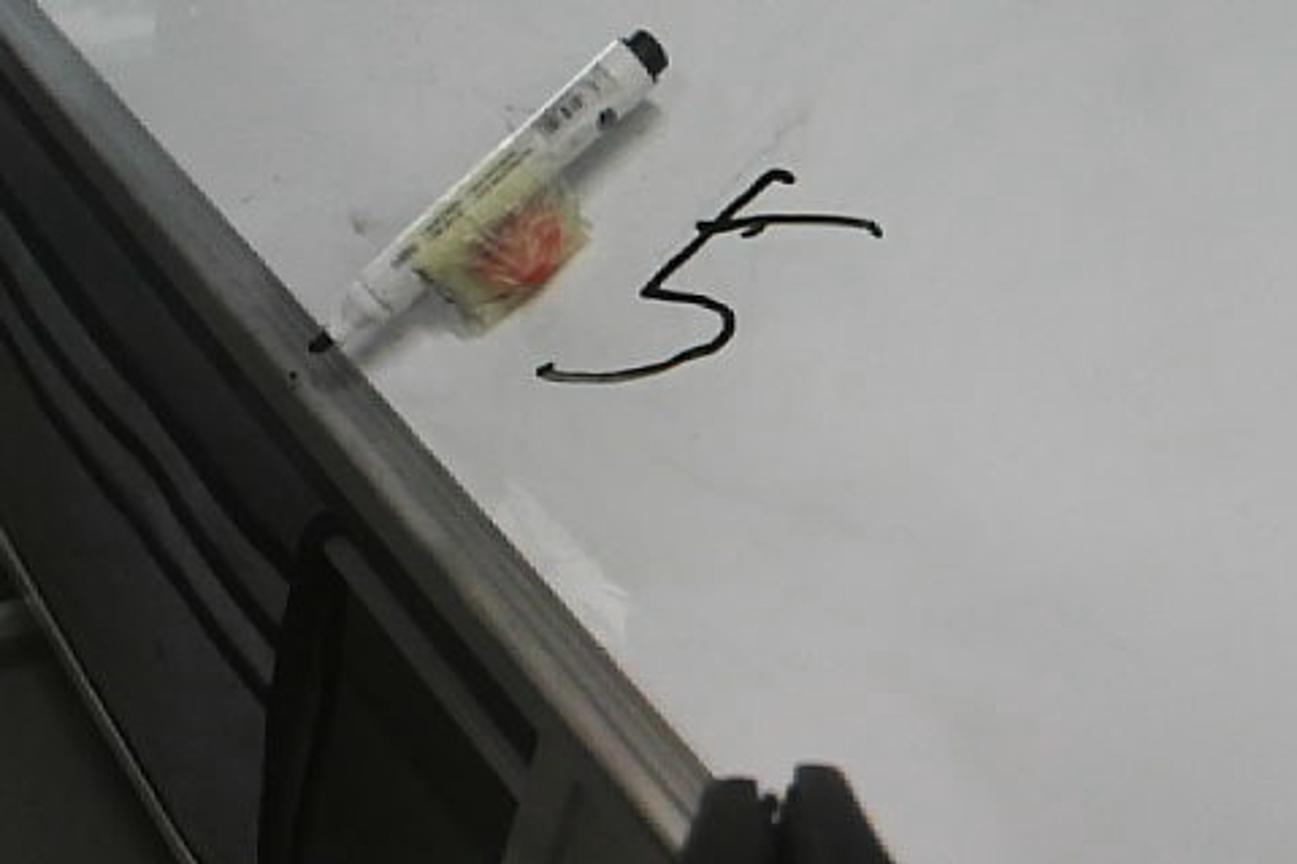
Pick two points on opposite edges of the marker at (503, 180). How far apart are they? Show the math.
Real size: about 14.0 cm
Opposite edges: (312, 351), (658, 43)
Apparent size = sqrt((658 - 312)^2 + (351 - 43)^2) = 463 px
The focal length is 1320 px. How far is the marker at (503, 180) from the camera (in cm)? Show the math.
Distance from the camera = focal length * real size / apparent size = 1320 * 14.0 / 463 = 39.9 cm
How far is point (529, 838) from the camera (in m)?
0.42
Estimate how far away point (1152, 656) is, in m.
0.30
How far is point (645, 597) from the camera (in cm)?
34.4
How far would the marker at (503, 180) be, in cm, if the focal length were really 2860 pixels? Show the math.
Distance from the camera = focal length * real size / apparent size = 2860 * 14.0 / 463 = 86.5 cm
